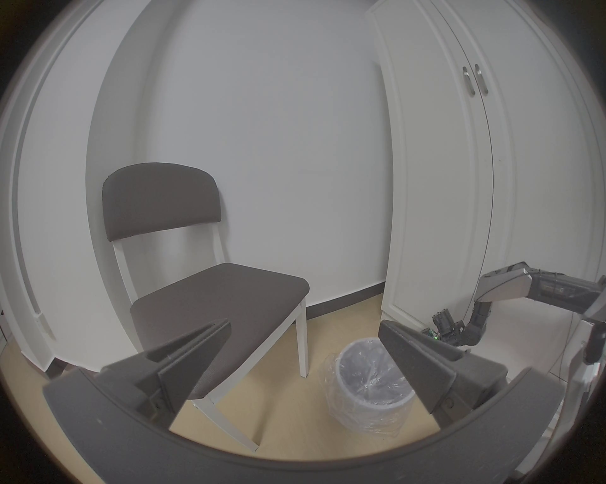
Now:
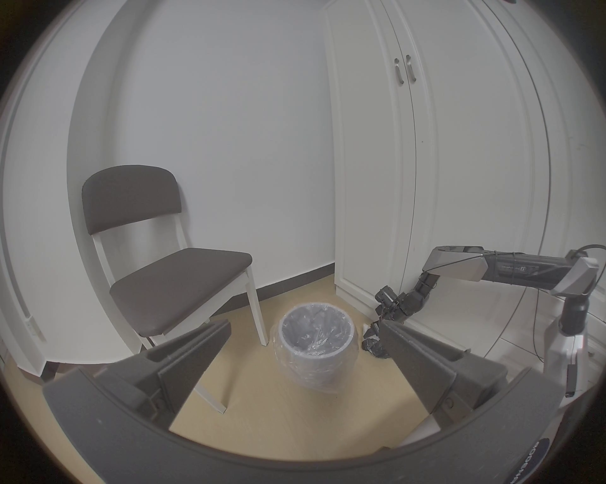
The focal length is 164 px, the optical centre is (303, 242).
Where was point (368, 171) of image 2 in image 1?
[436, 187]
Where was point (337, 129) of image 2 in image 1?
[398, 138]
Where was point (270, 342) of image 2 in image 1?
[311, 373]
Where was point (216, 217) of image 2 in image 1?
[259, 229]
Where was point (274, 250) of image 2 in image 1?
[318, 268]
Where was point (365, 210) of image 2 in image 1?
[430, 231]
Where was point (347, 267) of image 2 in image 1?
[401, 293]
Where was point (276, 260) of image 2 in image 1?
[319, 280]
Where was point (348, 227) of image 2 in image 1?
[407, 249]
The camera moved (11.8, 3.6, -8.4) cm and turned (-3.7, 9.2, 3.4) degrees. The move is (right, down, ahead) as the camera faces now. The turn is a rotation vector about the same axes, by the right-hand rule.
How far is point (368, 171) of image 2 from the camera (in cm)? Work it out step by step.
In image 1: (436, 187)
Lens distortion: too large to triangulate
Estimated depth ~ 58.6 cm
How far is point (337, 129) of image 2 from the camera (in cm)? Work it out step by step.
In image 1: (398, 138)
Lens distortion: too large to triangulate
Estimated depth ~ 65.4 cm
